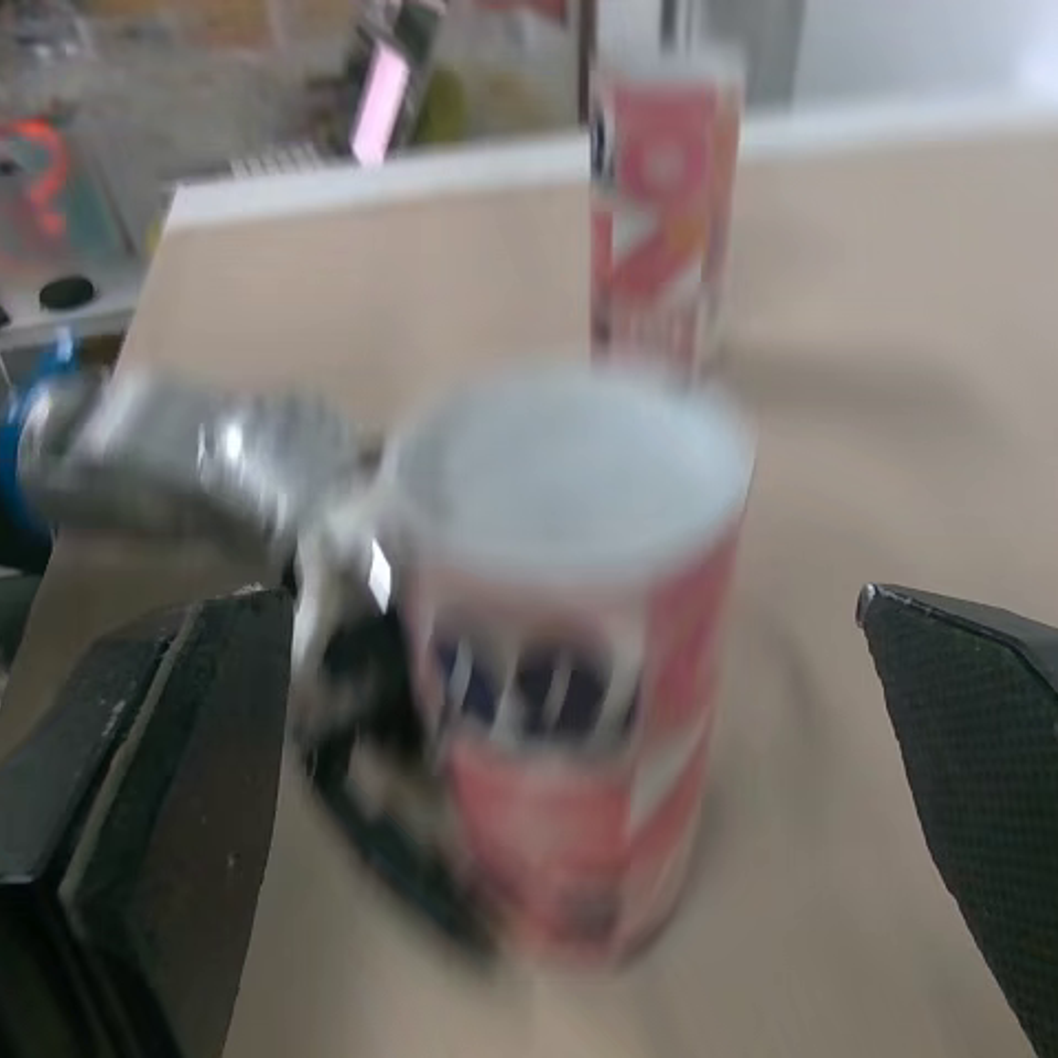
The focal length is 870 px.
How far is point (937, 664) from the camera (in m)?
0.088
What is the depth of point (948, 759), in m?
0.085
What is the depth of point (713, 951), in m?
0.231
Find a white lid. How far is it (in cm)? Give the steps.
Position in the image: (585, 472)
Endpoints: (386, 473), (750, 473)
Apparent size = 750 − 386 = 364 px
Real size ≈ 6.9 cm
Depth = focal length × real size ÷ apparent size = 870 × 6.9 ÷ 364 = 16.5 cm
